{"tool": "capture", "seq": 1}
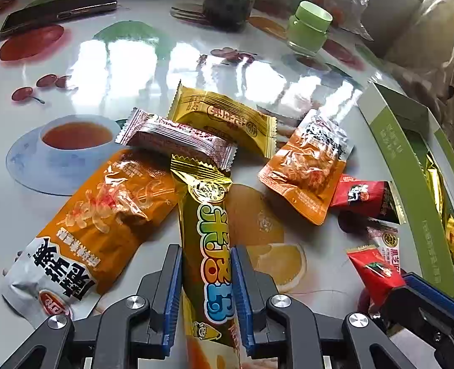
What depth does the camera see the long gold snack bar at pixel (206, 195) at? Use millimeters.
123 millimetres.
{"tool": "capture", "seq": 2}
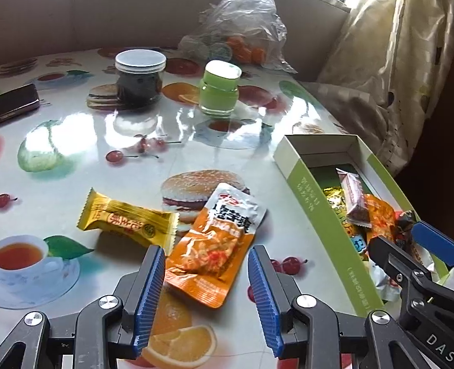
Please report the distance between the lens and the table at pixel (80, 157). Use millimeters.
240 millimetres.
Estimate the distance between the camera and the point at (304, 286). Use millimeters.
209 millimetres.
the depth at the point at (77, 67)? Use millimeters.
369 millimetres.
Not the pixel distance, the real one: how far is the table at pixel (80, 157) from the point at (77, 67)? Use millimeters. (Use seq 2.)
248 millimetres.
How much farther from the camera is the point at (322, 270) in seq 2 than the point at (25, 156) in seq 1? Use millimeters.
91 millimetres.
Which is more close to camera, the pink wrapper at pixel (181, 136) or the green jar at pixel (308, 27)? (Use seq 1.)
The pink wrapper.
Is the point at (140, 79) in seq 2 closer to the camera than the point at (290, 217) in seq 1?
No.
